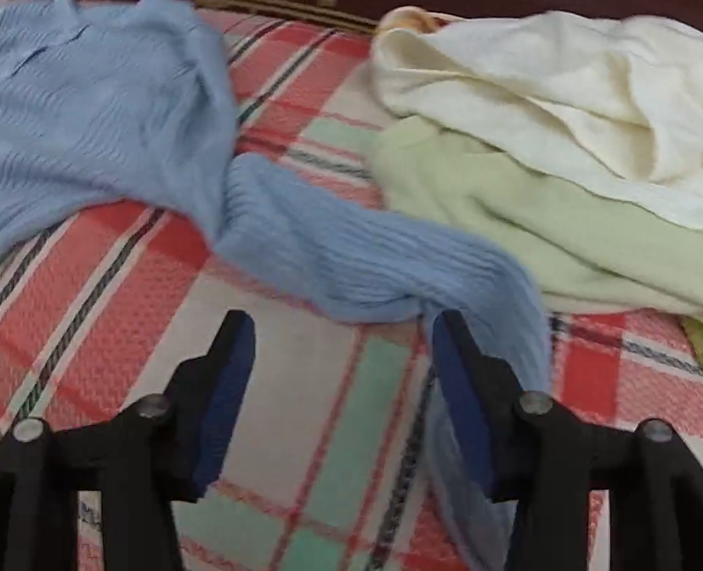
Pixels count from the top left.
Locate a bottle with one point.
No bottle in this image
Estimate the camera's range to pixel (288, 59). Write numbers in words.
Thirty-one centimetres
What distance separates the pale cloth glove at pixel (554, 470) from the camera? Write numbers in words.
Can't see any pale cloth glove
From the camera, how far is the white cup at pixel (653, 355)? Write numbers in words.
White cup not visible
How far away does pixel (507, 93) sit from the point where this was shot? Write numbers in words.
Twenty-one centimetres
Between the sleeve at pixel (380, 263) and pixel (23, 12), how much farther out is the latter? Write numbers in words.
Nine centimetres
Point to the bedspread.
(288, 475)
